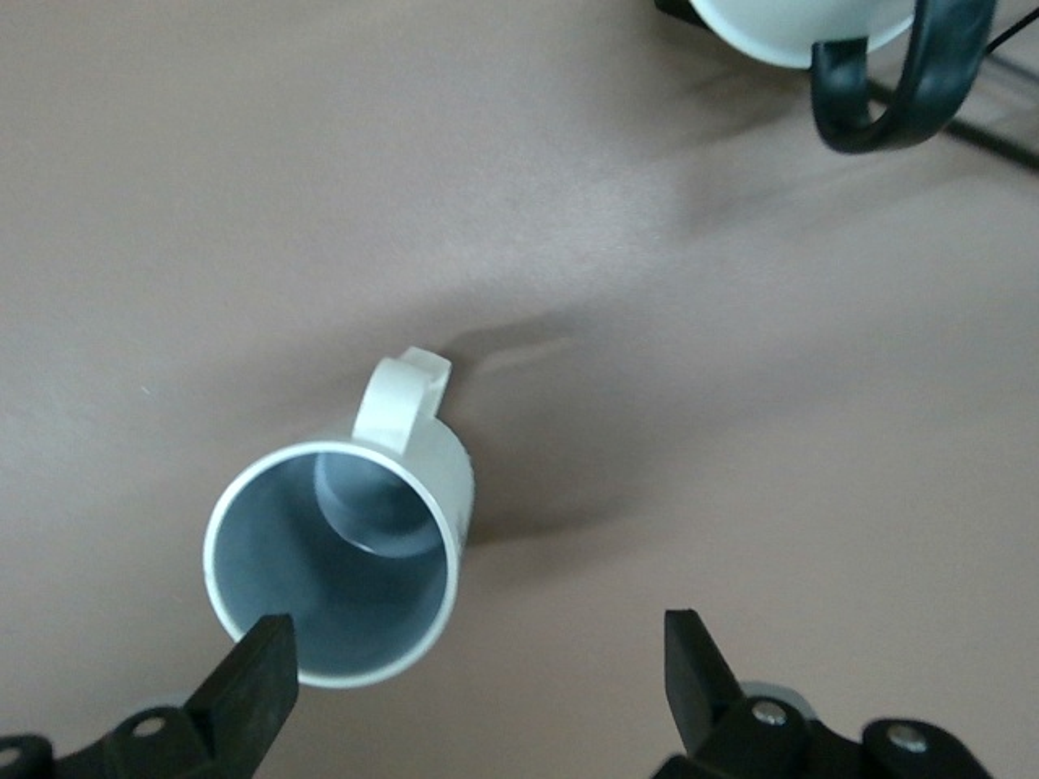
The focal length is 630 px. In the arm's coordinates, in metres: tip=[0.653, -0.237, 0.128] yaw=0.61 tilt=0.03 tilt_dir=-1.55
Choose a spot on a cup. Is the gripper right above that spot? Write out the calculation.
Cup: pixel (336, 534)
Going straight down, the gripper lands at: (503, 473)
Offset right in the image: about -0.080 m
Offset up in the image: about -0.025 m
Image right, in the arm's axes = (cos(yaw), sin(yaw)) = (cos(0.61), sin(0.61)) = (0.820, 0.573)
Image up, in the arm's axes = (-sin(yaw), cos(yaw)) = (-0.573, 0.820)
Move = offset right * image right + offset up * image up = -0.080 * (0.820, 0.573) + (-0.025) * (-0.573, 0.820) = (-0.051, -0.066) m
New position = tip + move = (0.653, -0.237) + (-0.051, -0.066) = (0.602, -0.303) m
Distance to move = sqrt((-0.051)^2 + (-0.066)^2) = 0.083 m
Lined up (within 0.02 m)? 0.083 >= 0.02, so no
